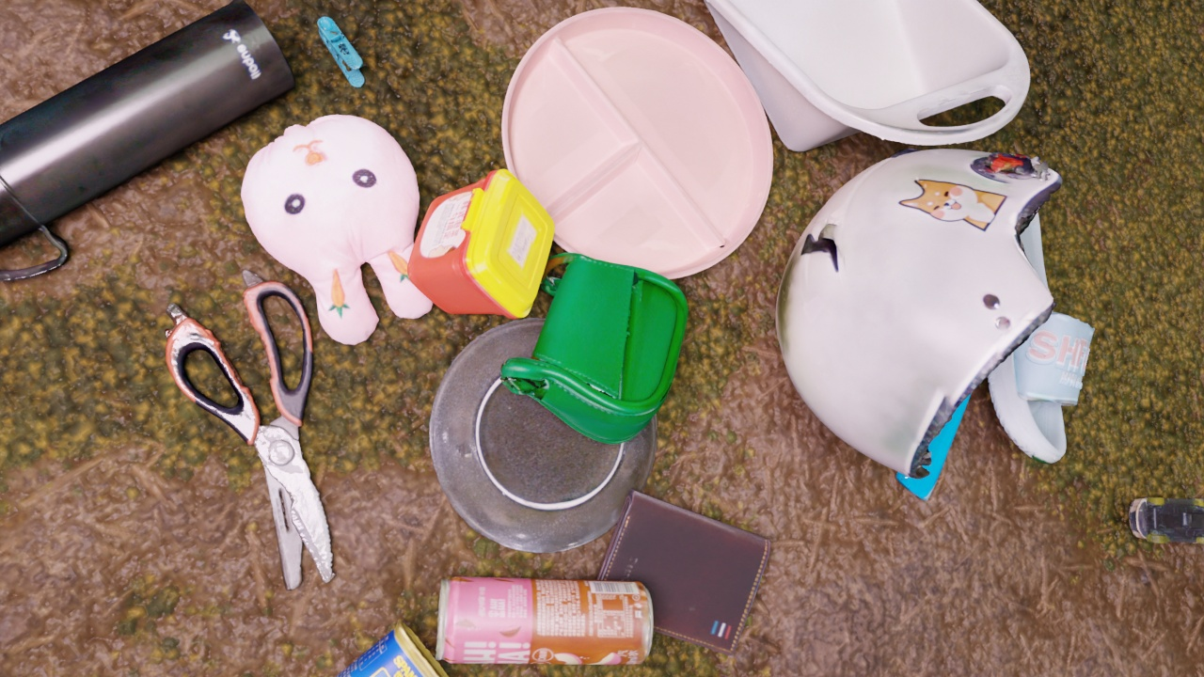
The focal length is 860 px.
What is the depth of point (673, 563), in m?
0.652
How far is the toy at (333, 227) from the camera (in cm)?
62.0
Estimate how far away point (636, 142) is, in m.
0.689
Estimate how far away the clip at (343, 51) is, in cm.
65.0
